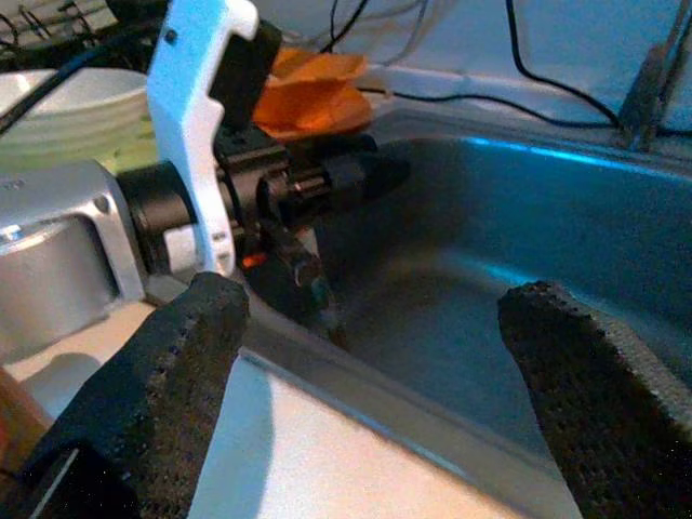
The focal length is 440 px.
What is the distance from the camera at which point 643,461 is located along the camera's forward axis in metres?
0.063

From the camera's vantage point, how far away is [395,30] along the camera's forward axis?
54.7 centimetres

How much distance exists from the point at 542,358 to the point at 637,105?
1.353 feet

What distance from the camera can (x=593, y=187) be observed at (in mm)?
417

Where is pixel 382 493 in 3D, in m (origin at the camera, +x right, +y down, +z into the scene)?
(0.014, 0.081, 0.147)

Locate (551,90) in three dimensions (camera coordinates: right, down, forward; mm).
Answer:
(232, -180, 477)

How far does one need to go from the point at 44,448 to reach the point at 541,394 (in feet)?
0.280

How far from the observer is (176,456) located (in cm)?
6.8

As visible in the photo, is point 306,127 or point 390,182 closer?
point 390,182

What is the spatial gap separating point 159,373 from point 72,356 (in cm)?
17.2

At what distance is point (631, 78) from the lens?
1.430ft

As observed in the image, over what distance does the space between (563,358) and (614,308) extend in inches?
17.15

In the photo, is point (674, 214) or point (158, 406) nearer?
point (158, 406)

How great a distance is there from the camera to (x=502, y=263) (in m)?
0.497

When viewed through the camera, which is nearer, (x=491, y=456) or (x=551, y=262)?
(x=491, y=456)

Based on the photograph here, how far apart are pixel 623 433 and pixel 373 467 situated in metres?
0.105

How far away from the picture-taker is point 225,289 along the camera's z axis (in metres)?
0.094

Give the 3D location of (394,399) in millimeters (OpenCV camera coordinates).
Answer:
(21, 60, 179)

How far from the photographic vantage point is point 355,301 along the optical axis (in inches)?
18.68

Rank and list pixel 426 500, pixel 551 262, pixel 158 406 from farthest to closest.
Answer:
1. pixel 551 262
2. pixel 426 500
3. pixel 158 406

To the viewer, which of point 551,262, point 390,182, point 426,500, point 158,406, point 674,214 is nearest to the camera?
point 158,406

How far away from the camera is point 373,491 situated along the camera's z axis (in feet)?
0.484

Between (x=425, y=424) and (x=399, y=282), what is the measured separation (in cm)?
34.4
